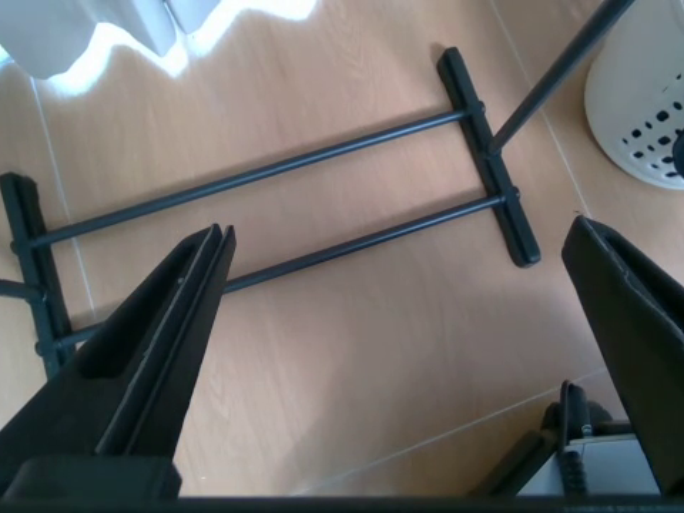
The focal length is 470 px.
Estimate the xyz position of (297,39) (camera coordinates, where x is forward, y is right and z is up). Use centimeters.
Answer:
(85.1, -8.1, 39.6)

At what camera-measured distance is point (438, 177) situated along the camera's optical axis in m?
0.806

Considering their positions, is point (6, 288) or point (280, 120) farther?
point (280, 120)

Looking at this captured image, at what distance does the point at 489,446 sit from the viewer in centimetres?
72.8

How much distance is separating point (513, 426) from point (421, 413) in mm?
151

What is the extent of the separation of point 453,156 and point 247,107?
37.1 centimetres

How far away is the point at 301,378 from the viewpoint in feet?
2.436

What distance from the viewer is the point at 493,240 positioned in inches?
30.96

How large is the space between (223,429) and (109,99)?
589mm

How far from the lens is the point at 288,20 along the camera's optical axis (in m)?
0.858

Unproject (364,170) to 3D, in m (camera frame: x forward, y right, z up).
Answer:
(0.806, 0.039, 0.149)

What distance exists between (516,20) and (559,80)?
1.356 ft

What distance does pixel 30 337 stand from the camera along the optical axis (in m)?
0.740

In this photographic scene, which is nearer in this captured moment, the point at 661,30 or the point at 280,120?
the point at 661,30

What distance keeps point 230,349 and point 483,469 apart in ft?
1.445

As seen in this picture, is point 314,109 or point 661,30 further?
point 314,109

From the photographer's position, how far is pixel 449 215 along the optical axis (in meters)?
0.778

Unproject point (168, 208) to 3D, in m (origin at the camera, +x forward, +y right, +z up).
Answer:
(0.787, -0.286, 0.080)

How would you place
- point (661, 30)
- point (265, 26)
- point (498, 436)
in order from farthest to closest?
point (265, 26) → point (498, 436) → point (661, 30)

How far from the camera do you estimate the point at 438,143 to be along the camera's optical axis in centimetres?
81.7

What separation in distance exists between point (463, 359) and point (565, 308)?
195 mm

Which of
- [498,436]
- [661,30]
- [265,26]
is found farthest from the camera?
[265,26]

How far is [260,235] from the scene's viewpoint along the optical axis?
30.77 inches
